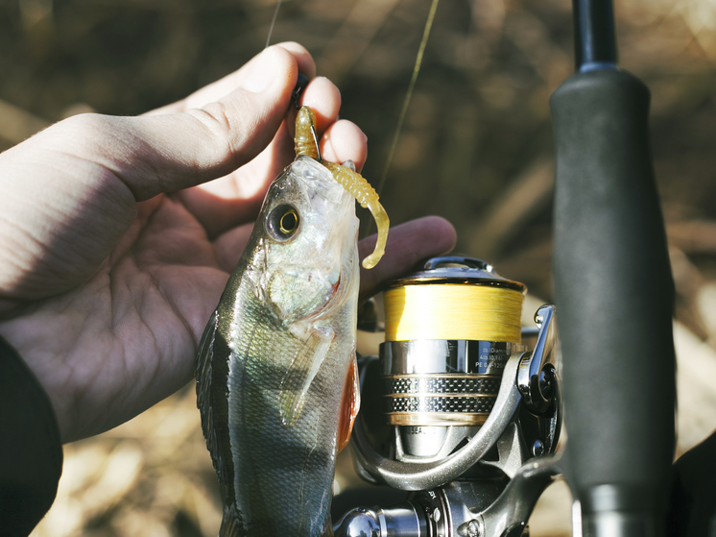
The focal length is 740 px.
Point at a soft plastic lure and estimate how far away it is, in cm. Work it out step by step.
Pixel: (345, 180)
Opposite edges: (298, 110), (385, 245)
Size in the image = √((385 - 298)² + (245 - 110)²) = 161 px
True size ≈ 4.7 cm
Distance = focal length × true size / size in the image = 740 × 4.7 / 161 = 21.6 cm
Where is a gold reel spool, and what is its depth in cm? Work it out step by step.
Pixel: (448, 341)
Opposite edges: (417, 424), (477, 260)
Size in the image = √((477 - 417)² + (424 - 260)²) = 175 px
True size ≈ 5.1 cm
Distance = focal length × true size / size in the image = 740 × 5.1 / 175 = 21.6 cm
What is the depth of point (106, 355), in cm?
24.3
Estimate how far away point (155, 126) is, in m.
0.239
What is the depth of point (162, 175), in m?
0.240
